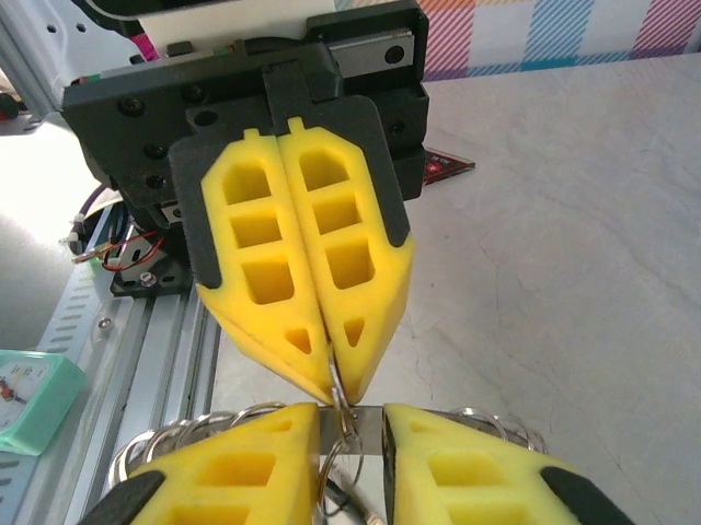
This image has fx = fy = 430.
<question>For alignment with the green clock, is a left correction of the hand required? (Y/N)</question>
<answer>Y.</answer>
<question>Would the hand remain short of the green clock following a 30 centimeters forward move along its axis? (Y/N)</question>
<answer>N.</answer>
